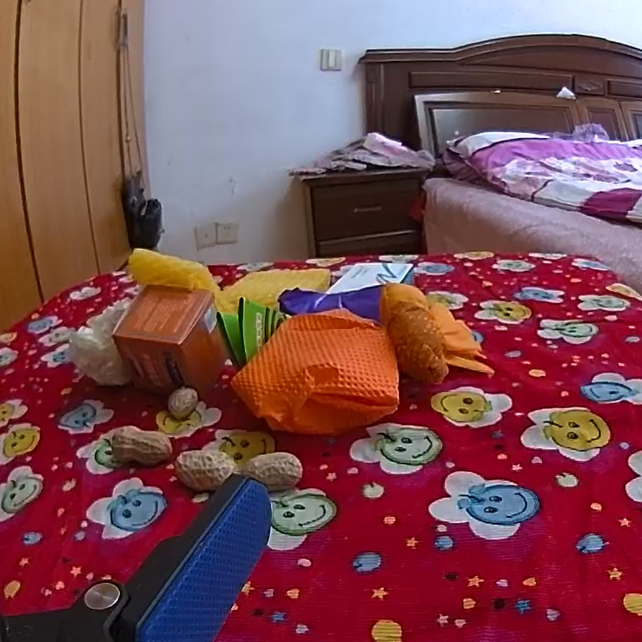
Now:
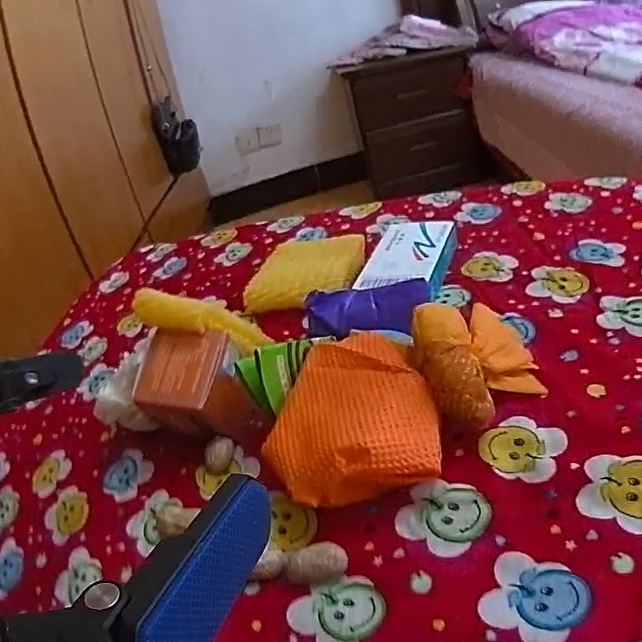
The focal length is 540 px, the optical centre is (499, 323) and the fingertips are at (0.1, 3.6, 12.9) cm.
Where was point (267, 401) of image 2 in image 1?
[241, 351]
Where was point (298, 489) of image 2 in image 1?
[265, 404]
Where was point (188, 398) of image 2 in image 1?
[168, 336]
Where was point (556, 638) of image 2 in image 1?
[506, 530]
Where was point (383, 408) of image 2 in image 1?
[352, 349]
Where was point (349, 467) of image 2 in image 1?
[317, 385]
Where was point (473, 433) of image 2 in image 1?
[427, 393]
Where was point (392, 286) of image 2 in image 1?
[359, 291]
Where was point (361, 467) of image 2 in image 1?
[328, 386]
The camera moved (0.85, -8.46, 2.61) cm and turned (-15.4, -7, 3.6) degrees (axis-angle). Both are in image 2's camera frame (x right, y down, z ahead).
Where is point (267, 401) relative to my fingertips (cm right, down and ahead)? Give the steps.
Match in image 1: (241, 351)
Lens distortion: large, but it mostly cancels out here
With the camera's turn undone = (241, 351) rotated by (15.4, 7, -3.6) degrees = (312, 220)
Parallax in y = 220 - 401 = -181 px
Pixels from centre = 220 - 323 = -103 px
Depth = (focal length * move down - pixels from centre * move ahead) / parallax = (540 * (-8.46) - (-103) * 2.61) / (-181) = (-4568.4 - (-268.83)) / (-181) = -4299.57 / (-181) = 23.8 cm
Right of the camera ~ -11.1 cm
Down from the camera ~ 3.7 cm
Offset = (right, down, depth) - fingertips = (-11.1, 3.7, 23.8) - (0.1, 3.6, 12.9) = (-11.2, 0.1, 10.9) cm
Would the fingertips close on that exact spot? no
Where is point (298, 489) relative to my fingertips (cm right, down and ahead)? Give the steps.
Match in image 1: (265, 404)
Lens distortion: large, but it mostly cancels out here
With the camera's turn undone = (265, 404) rotated by (15.4, 7, -3.6) degrees = (342, 269)
Parallax in y = 269 - 489 = -220 px
Pixels from centre = 269 - 323 = -54 px
Depth = (focal length * move down - pixels from centre * move ahead) / parallax = (540 * (-8.46) - (-54) * 2.61) / (-220) = (-4568.4 - (-140.94)) / (-220) = -4427.46 / (-220) = 20.1 cm
Right of the camera ~ -8.2 cm
Down from the camera ~ 6.7 cm
Offset = (right, down, depth) - fingertips = (-8.2, 6.7, 20.1) - (0.1, 3.6, 12.9) = (-8.3, 3.1, 7.2) cm
Would the fingertips close on that exact spot? no
